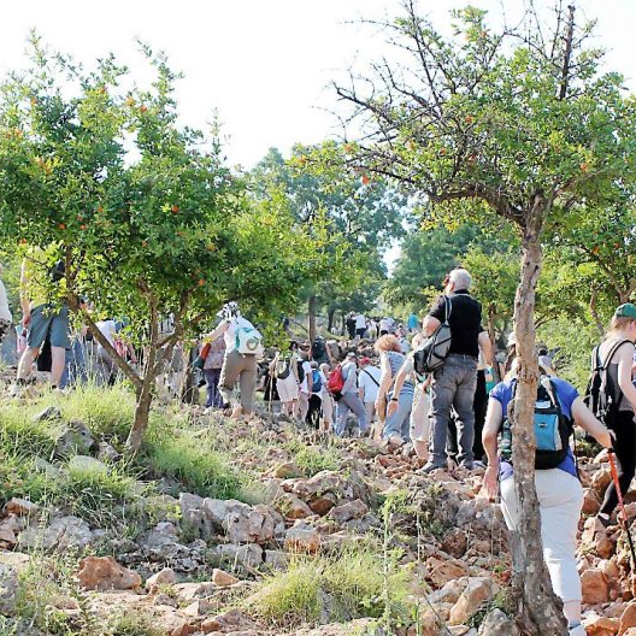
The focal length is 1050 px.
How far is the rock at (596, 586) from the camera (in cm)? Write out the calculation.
Edges: (594, 568), (594, 604)
Actual size ≈ 22.5 cm
Apparent size = 604 − 568 = 36 px
Distance from the camera = focal length × actual size ÷ apparent size = 1050 × 22.5 ÷ 36 = 656.2 cm
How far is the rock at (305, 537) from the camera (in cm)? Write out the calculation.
Edges: (284, 538), (322, 538)
Actual size ≈ 23.0 cm
Apparent size = 322 − 284 = 38 px
Distance from the camera = focal length × actual size ÷ apparent size = 1050 × 23.0 ÷ 38 = 635.5 cm
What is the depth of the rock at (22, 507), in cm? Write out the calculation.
Edges: (6, 503), (37, 511)
Actual size ≈ 19.1 cm
Apparent size = √((37 − 6)² + (511 − 503)²) = 32 px
Distance from the camera = focal length × actual size ÷ apparent size = 1050 × 19.1 ÷ 32 = 626.7 cm
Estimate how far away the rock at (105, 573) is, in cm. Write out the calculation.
Edges: (76, 575), (139, 575)
Actual size ≈ 33.5 cm
Apparent size = 139 − 76 = 63 px
Distance from the camera = focal length × actual size ÷ apparent size = 1050 × 33.5 ÷ 63 = 558.3 cm
